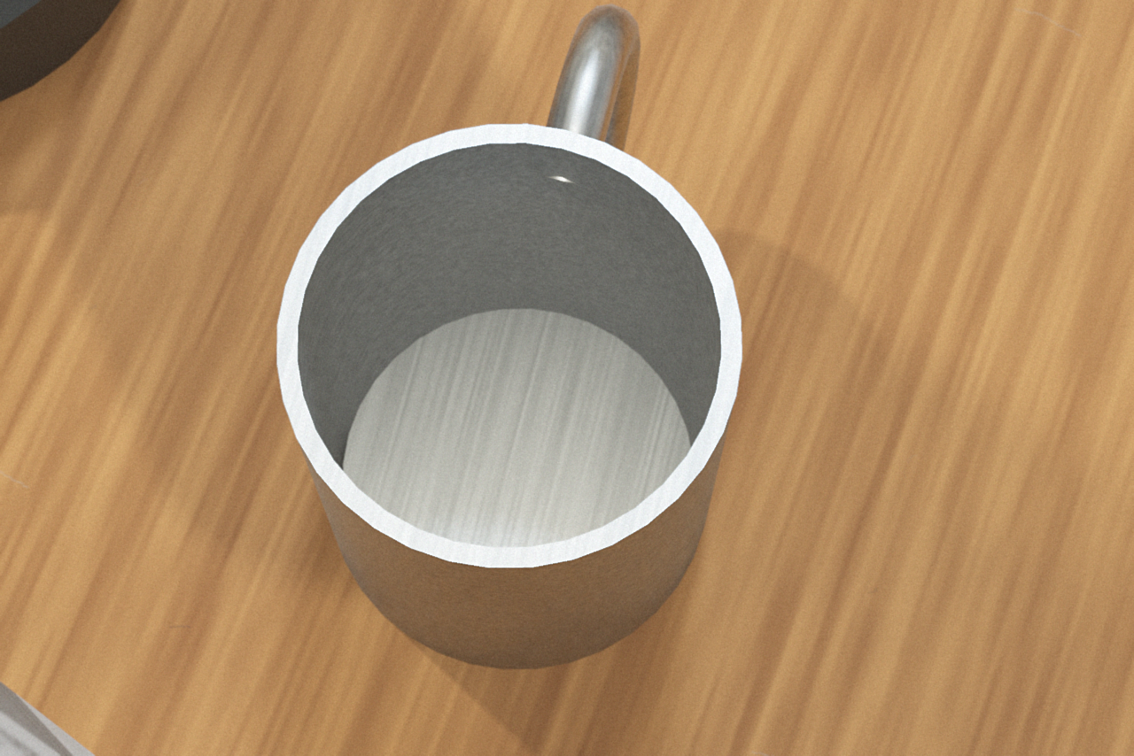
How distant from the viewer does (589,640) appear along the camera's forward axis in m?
0.439

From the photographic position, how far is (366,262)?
1.345 feet

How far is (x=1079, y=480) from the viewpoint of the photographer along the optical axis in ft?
1.520

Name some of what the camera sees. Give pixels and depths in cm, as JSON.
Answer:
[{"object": "mug", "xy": [516, 374], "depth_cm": 46.5}]

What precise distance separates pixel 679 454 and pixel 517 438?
0.030m

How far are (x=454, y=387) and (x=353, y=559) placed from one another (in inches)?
1.98

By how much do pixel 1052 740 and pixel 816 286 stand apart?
9.4cm

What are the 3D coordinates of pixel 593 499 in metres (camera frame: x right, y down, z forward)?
(0.005, 0.022, 0.458)

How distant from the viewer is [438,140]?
15.30 inches

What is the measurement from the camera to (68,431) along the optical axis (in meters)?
0.466

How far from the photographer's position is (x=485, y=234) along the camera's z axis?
0.427 m

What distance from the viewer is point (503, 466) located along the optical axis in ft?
1.508

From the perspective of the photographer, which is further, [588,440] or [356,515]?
[588,440]

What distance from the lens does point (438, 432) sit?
18.17 inches

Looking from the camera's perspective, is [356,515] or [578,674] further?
[578,674]

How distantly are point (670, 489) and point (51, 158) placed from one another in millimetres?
167

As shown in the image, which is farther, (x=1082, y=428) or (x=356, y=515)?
(x=1082, y=428)

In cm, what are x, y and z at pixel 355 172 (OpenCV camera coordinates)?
(-4.0, -3.9, 48.0)
